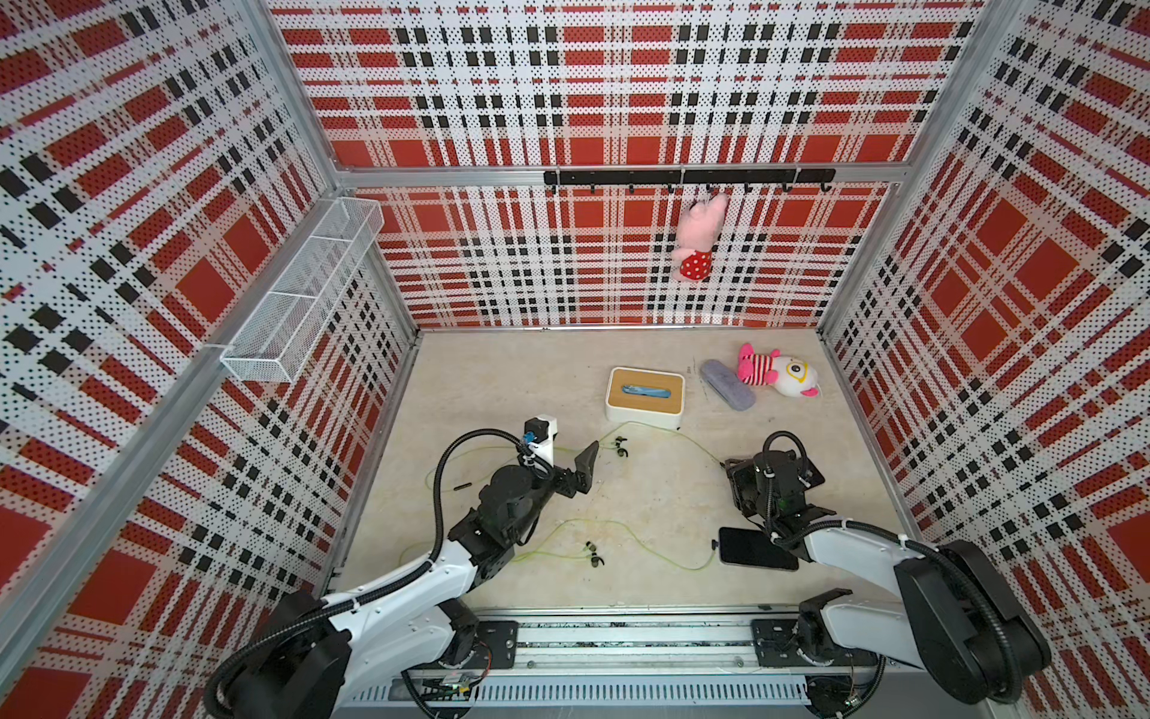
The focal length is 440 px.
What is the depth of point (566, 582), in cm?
81.9
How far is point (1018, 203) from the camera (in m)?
0.699
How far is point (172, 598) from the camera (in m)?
0.580
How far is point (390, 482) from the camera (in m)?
0.955
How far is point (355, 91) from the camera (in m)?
0.806
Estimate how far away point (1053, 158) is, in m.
0.645
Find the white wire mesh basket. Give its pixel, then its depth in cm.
(269, 345), 69.4 cm
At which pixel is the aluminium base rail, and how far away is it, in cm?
(689, 662), 74.0 cm
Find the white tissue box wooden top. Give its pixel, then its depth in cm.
(656, 398), 106.0 cm
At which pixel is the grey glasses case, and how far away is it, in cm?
(721, 378), 108.6 cm
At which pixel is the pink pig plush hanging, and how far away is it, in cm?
(698, 227), 93.3 cm
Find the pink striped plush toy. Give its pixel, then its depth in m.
(792, 377), 1.028 m
